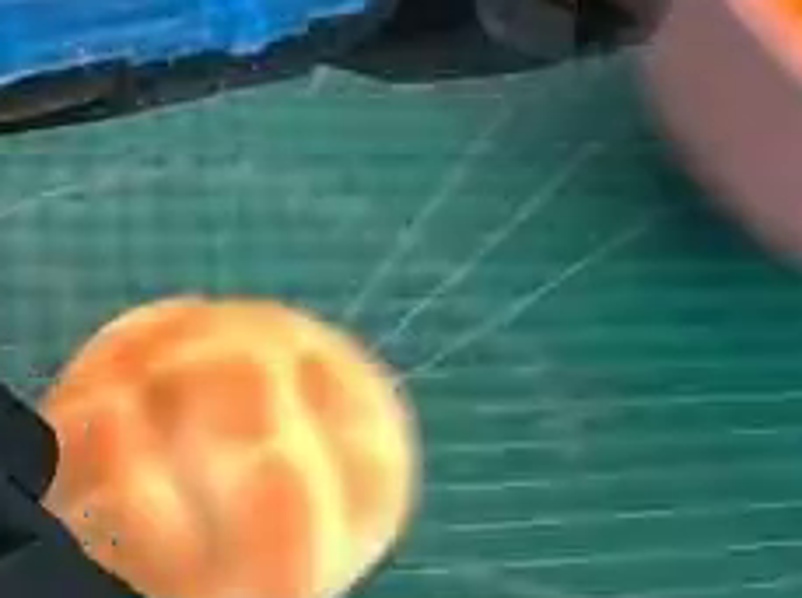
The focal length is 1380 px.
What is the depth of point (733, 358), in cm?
35.3
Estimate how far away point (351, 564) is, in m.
0.268
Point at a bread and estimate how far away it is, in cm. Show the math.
Location: (232, 438)
Endpoints: (105, 329), (355, 579)
Apparent size = √((355 - 105)² + (579 - 329)²) = 354 px
True size ≈ 7.1 cm
Depth = focal length · true size / apparent size = 1380 · 7.1 / 354 = 27.7 cm
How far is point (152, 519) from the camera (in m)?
0.247
